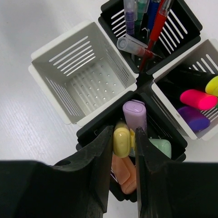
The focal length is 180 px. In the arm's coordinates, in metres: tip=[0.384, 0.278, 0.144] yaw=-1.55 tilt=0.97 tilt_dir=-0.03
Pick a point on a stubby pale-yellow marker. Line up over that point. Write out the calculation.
Stubby pale-yellow marker: pixel (121, 141)
Spot straight below the gripper: (124, 130)
Offset right in the image ≈ -0.002 m
Offset up in the image ≈ -0.009 m
Image right, in the arm's axes = (cos(yaw), sin(yaw)) = (cos(-1.55), sin(-1.55)) = (0.021, -1.000)
Image up, in the arm's axes = (-sin(yaw), cos(yaw)) = (1.000, 0.021)
Move = offset right · image right + offset up · image up = -0.002 · (0.021, -1.000) + (-0.009) · (1.000, 0.021) = (-0.009, 0.002) m
Goal = tip + move = (0.384, 0.278) + (-0.009, 0.002) = (0.375, 0.280) m
Distance to move = √((-0.009)² + 0.002²) = 0.009 m
Already lined up (within 0.02 m)? 0.009 < 0.02, so yes
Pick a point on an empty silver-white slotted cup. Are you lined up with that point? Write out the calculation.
Empty silver-white slotted cup: pixel (79, 50)
Spot straight below the gripper: (124, 130)
Offset right in the image ≈ -0.051 m
Offset up in the image ≈ 0.091 m
Image right, in the arm's axes = (cos(yaw), sin(yaw)) = (cos(-1.55), sin(-1.55)) = (0.021, -1.000)
Image up, in the arm's axes = (-sin(yaw), cos(yaw)) = (1.000, 0.021)
Move = offset right · image right + offset up · image up = -0.051 · (0.021, -1.000) + 0.091 · (1.000, 0.021) = (0.090, 0.053) m
Goal = tip + move = (0.384, 0.278) + (0.090, 0.053) = (0.474, 0.331) m
Distance to move = √(0.090² + 0.053²) = 0.104 m
Lined up (within 0.02 m)? 0.104 ≥ 0.02, so no
